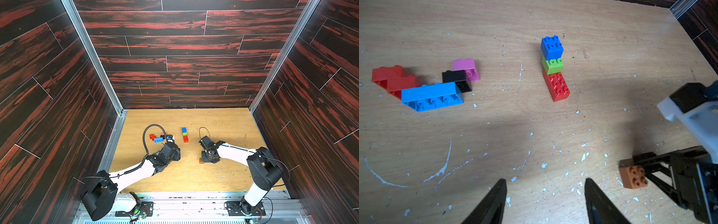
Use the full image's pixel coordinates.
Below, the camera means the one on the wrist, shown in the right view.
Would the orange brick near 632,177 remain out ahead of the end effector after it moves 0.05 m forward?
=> yes
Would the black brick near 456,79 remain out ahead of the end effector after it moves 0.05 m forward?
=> yes
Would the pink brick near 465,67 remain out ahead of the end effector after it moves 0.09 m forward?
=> yes
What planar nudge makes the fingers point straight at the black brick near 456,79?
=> 0.131 m left, 0.044 m up
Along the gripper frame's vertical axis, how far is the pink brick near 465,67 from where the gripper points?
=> 0.059 m up
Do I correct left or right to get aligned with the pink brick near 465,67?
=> left
